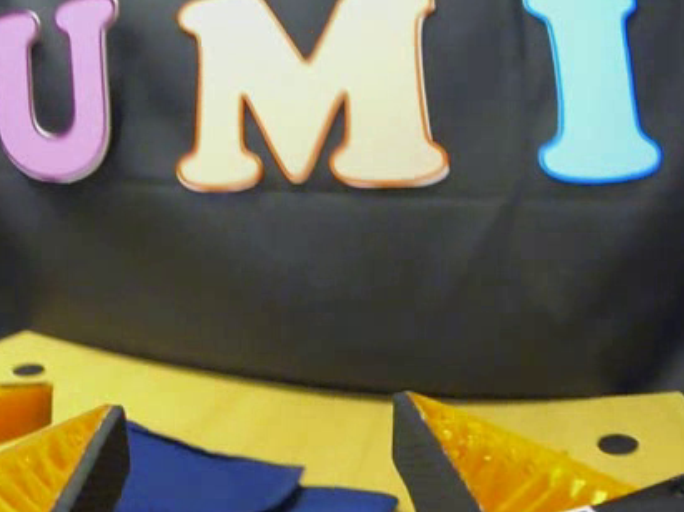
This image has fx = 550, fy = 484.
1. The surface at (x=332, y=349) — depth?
762 millimeters
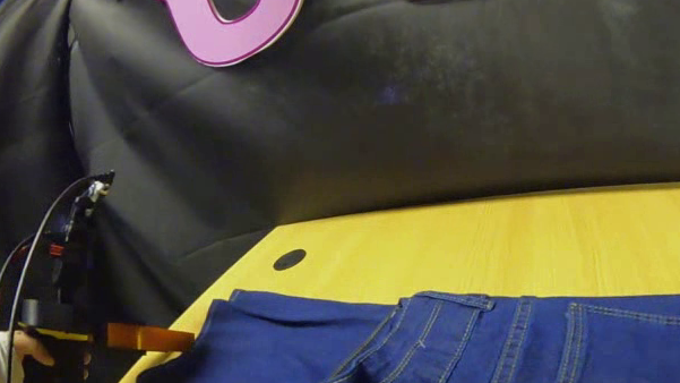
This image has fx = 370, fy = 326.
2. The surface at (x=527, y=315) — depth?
218 millimeters
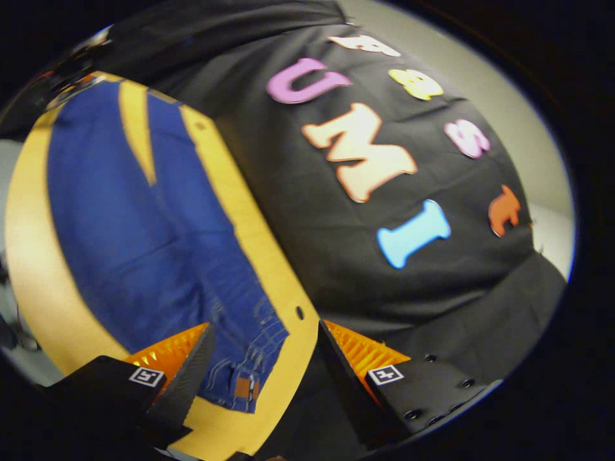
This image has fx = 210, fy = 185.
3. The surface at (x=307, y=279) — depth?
731 millimeters
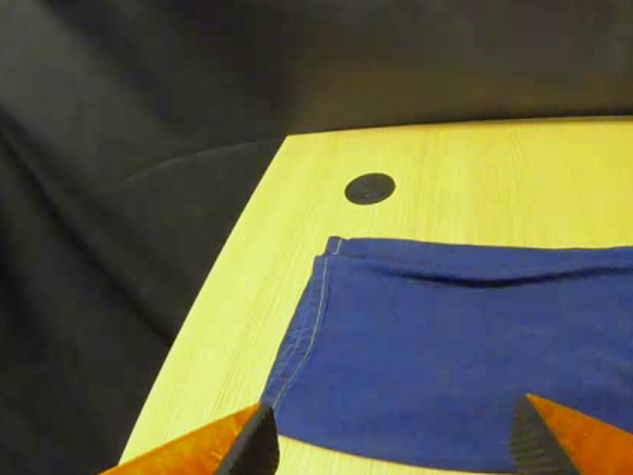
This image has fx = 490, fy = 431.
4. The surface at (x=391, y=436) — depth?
252 millimeters
